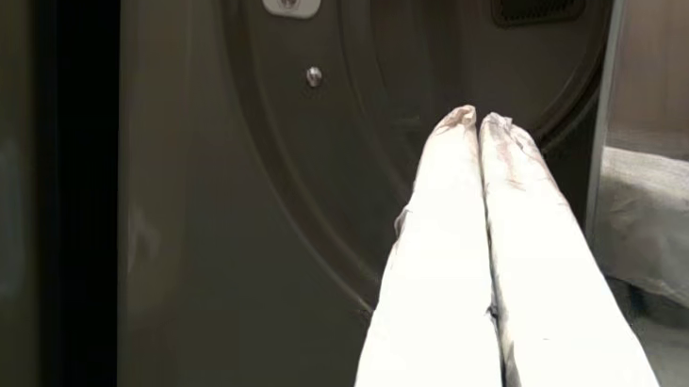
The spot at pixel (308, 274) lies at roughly 388 mm from the camera.
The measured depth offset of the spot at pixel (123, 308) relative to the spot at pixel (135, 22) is 53 mm.
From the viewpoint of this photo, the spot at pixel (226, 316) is 388 mm away.
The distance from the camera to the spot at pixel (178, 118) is 353 mm.
